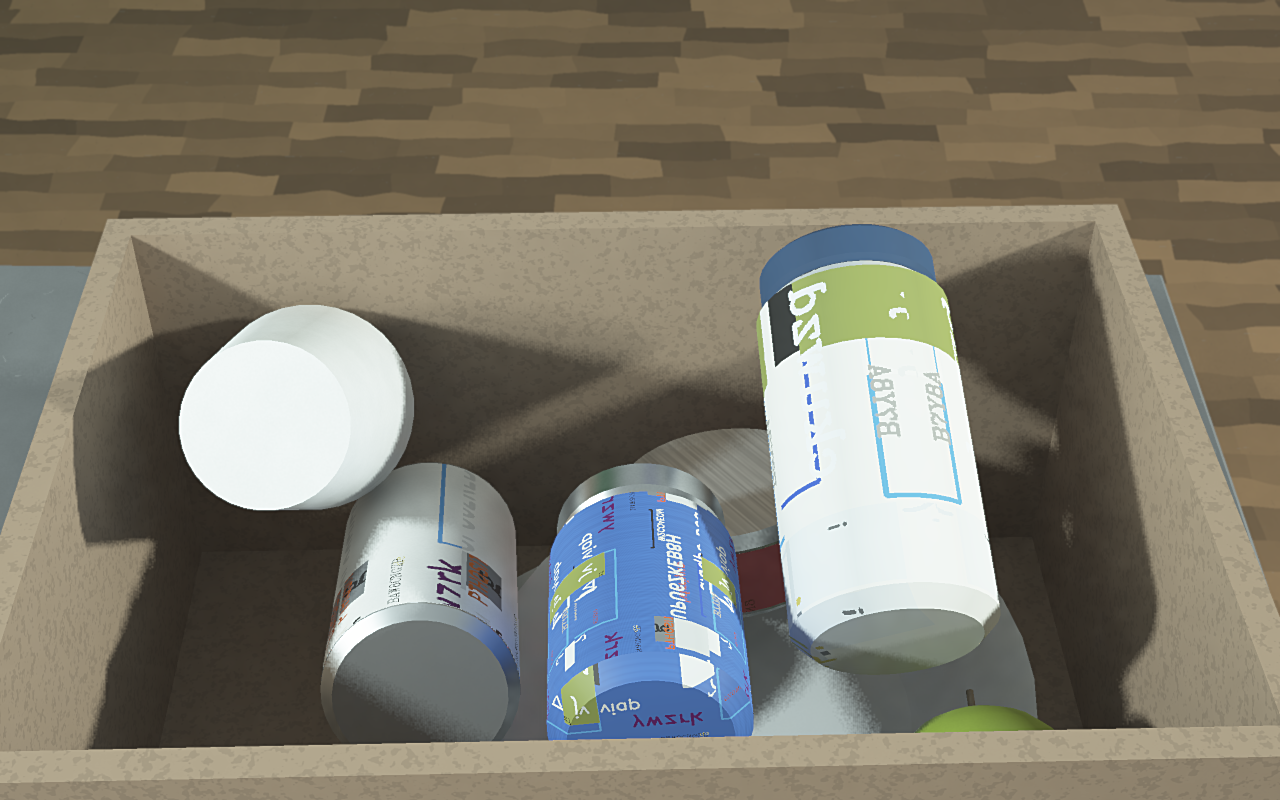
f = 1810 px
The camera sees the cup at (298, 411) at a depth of fifty-eight centimetres.
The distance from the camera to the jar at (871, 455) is fifty-seven centimetres.
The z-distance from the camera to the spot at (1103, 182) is two hundred sixty-one centimetres.
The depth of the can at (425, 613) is fifty-nine centimetres.
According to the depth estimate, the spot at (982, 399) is seventy-three centimetres from the camera.
